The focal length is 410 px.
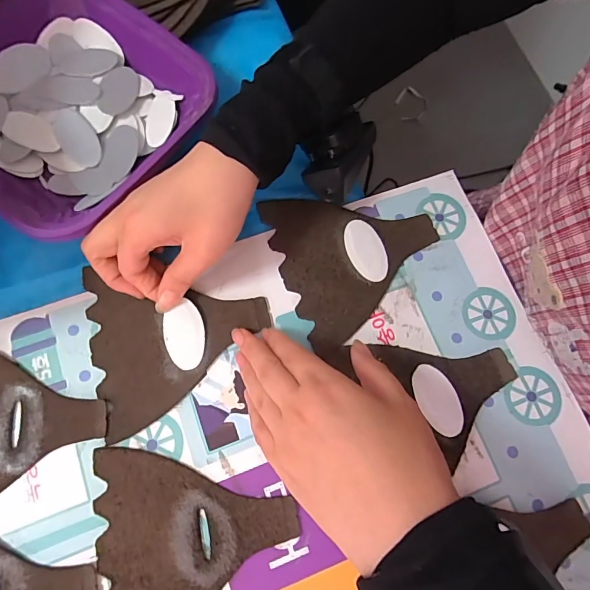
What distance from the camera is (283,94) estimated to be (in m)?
0.248

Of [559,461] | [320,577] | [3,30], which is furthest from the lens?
[3,30]

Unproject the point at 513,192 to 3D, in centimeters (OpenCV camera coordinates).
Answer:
(15.5, -7.3, 29.2)

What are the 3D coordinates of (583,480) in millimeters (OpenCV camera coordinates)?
(197, 127, 282)

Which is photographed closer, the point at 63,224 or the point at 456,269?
the point at 63,224

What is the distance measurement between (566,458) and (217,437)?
24.2cm

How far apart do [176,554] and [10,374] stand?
16.4cm

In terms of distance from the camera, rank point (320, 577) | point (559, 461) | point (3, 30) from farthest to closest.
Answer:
point (3, 30), point (559, 461), point (320, 577)

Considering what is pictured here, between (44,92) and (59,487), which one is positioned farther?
(44,92)

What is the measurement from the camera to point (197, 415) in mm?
282

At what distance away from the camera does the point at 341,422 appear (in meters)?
0.201

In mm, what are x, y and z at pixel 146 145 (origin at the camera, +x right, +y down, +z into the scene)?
(-118, -119, 323)

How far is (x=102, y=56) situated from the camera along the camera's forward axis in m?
0.332

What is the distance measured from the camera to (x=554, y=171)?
0.784 ft

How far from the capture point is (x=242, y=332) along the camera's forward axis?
11.25 inches

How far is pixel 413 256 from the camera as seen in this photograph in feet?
1.045

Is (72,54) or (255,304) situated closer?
(255,304)

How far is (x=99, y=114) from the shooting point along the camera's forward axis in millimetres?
315

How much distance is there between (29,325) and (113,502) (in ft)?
0.444

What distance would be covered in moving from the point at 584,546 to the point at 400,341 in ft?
0.576

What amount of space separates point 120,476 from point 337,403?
16.1cm

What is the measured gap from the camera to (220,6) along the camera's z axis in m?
0.364

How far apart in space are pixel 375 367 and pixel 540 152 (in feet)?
0.571
